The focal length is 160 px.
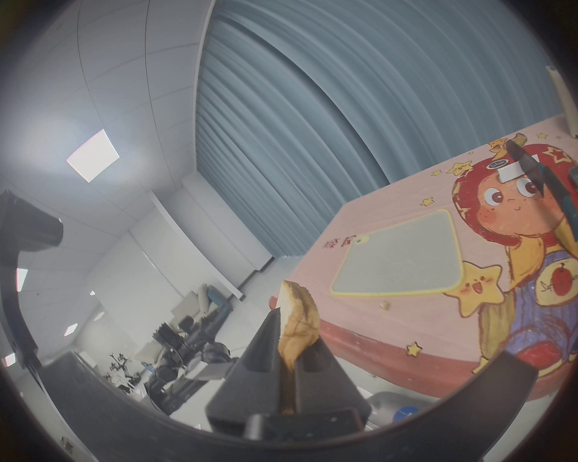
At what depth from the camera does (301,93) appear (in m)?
0.887

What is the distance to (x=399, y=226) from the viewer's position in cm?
31.4

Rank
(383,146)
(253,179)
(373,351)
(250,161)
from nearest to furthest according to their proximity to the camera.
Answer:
(373,351)
(383,146)
(250,161)
(253,179)

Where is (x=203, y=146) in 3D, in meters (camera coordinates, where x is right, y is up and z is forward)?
(-1.502, 1.502, 2.346)

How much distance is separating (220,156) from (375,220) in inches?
98.19

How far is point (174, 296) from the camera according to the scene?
2765mm

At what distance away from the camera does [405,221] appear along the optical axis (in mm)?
309

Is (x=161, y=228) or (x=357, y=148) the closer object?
(x=357, y=148)

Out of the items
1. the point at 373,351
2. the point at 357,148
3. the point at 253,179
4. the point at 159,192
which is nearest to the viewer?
the point at 373,351

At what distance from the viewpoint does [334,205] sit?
146.7 cm

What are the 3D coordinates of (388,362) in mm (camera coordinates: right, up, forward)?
(118, -156, 131)

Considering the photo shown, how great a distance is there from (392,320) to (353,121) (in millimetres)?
1064

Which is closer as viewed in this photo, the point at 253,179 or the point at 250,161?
the point at 250,161

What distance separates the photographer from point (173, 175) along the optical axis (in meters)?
2.760

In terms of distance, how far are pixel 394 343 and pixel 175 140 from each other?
124.43 inches

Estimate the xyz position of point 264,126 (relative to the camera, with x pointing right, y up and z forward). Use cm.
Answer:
(-23.4, 99.4, 130.9)

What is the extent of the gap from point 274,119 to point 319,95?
1.640ft

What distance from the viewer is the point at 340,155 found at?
105.9 centimetres

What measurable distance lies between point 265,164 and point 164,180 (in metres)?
2.463

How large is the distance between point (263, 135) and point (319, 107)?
2.308 feet

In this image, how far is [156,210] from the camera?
9.558 ft

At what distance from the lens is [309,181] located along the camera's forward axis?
4.800 feet

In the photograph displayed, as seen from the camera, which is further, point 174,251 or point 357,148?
point 174,251
